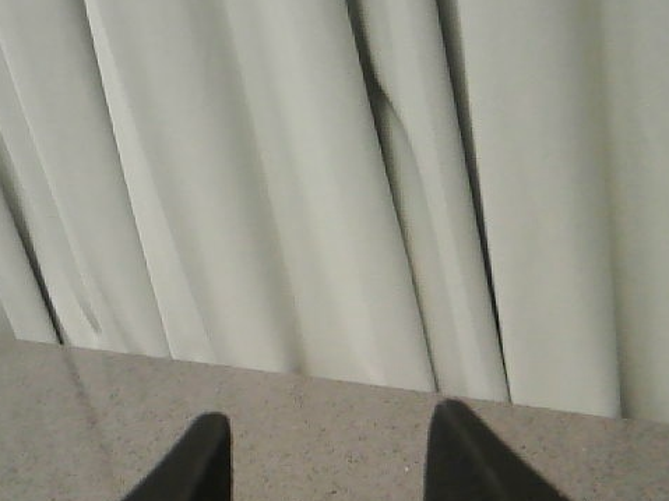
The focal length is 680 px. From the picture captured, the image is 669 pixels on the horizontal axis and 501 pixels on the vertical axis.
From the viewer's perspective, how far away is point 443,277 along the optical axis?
635 mm

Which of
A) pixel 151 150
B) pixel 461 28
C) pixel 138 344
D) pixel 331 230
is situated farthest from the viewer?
pixel 138 344

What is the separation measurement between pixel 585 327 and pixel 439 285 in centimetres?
13.4

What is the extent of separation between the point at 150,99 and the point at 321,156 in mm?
197

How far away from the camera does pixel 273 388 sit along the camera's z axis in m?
0.747

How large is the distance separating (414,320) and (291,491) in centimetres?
20.3

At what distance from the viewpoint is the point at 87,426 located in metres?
0.749

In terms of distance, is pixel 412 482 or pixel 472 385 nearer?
pixel 412 482

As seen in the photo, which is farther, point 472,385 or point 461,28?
point 472,385

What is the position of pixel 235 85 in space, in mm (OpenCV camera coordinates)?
(-100, -166, 697)

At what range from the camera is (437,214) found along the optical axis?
605mm

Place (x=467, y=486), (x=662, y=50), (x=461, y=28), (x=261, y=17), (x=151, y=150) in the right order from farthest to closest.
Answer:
(x=151, y=150) > (x=261, y=17) > (x=461, y=28) > (x=662, y=50) > (x=467, y=486)

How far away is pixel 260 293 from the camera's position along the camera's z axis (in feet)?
2.486

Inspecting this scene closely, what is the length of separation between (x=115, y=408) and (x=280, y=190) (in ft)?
1.039

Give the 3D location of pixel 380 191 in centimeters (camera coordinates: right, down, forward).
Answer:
(4.3, -5.4, 63.7)

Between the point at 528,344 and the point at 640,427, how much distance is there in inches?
4.33

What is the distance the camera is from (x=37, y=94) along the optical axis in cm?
78.2

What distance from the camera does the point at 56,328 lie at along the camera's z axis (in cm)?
101.4

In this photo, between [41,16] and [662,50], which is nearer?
[662,50]

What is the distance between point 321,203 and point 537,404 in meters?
0.277

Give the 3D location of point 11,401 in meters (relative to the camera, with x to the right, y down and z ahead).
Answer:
(-0.400, 0.187, 0.848)

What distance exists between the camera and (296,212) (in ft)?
2.350

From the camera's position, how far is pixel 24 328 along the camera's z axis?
102.9cm
